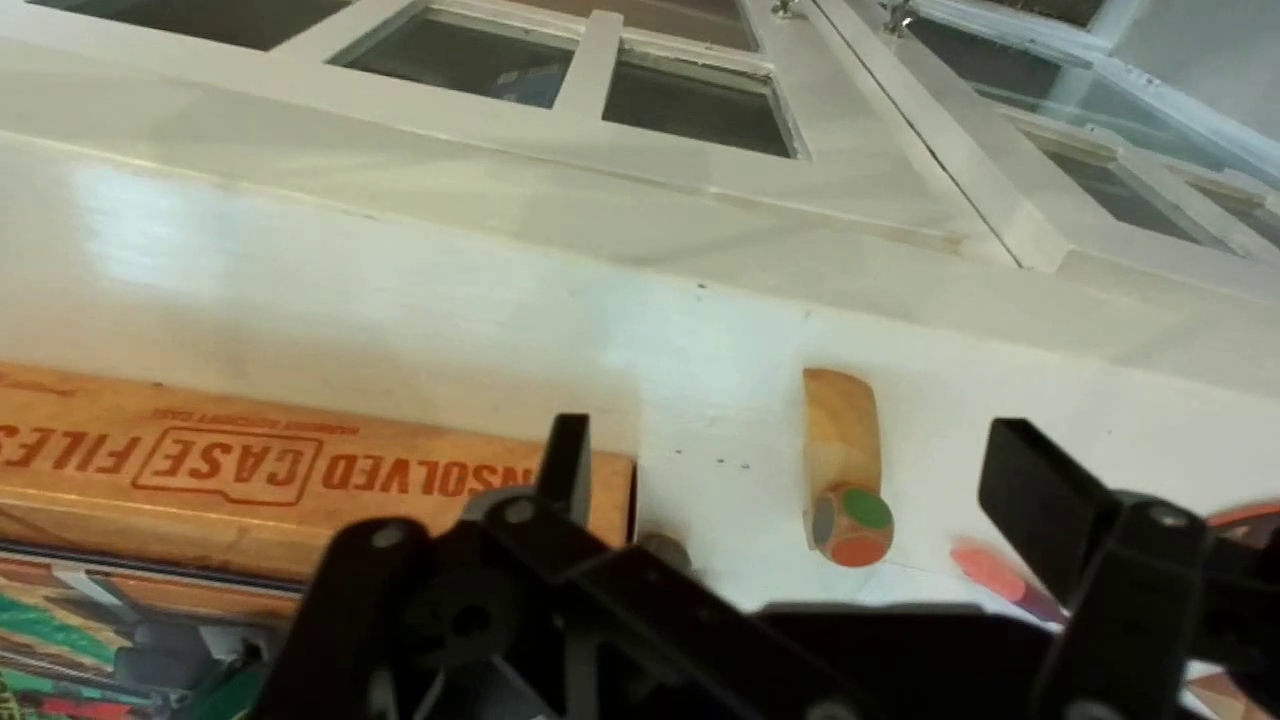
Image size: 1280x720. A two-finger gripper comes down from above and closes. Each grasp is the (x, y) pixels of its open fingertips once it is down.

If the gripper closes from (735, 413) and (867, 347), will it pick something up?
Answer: No

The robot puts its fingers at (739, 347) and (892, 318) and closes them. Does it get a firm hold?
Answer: No

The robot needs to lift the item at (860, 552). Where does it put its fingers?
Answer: [[767, 454], [910, 444]]

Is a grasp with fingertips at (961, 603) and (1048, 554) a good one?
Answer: Yes

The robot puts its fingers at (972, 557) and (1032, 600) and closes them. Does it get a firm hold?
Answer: No

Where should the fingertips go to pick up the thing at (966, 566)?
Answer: [[964, 599], [1042, 556]]

